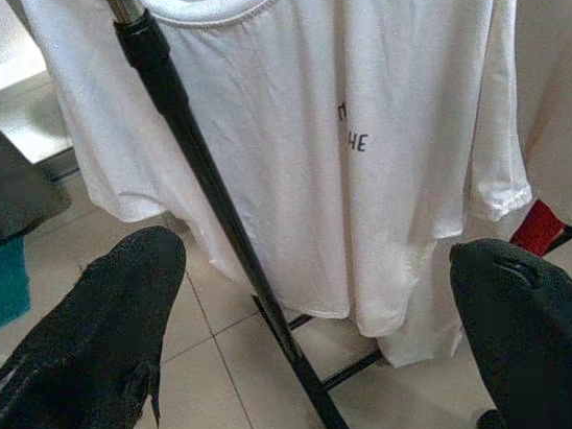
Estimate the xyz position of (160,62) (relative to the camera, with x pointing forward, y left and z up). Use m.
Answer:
(0.290, 0.086, 0.105)

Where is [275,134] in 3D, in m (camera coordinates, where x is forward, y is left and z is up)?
(0.387, 0.010, 0.073)

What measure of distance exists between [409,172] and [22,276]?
1.051 metres

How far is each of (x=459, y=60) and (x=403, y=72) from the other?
4.7cm

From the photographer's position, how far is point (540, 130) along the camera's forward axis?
1.313 ft

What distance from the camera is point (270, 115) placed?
37.2 cm

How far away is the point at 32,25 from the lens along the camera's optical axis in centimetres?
33.4

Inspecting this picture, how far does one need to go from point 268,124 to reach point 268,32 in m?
0.087

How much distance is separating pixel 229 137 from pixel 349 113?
11.2 cm

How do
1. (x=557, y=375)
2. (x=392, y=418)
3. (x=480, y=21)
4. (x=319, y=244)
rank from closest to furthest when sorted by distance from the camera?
(x=557, y=375), (x=480, y=21), (x=319, y=244), (x=392, y=418)

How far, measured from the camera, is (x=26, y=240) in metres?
1.152

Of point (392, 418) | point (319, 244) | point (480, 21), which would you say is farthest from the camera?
point (392, 418)

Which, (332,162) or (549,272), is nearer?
(549,272)

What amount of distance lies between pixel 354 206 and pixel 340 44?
0.546 feet

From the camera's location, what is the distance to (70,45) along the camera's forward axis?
1.146 feet

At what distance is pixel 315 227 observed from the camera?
474mm

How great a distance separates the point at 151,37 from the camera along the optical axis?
0.908 feet

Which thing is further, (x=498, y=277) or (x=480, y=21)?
(x=480, y=21)

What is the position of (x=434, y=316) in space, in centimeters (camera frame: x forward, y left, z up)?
(75.0, -26.4, -18.1)

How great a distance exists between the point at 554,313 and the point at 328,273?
0.463 m

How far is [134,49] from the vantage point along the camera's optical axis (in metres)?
0.280

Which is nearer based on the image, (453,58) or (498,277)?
(498,277)

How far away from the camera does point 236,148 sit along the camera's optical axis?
0.405 metres
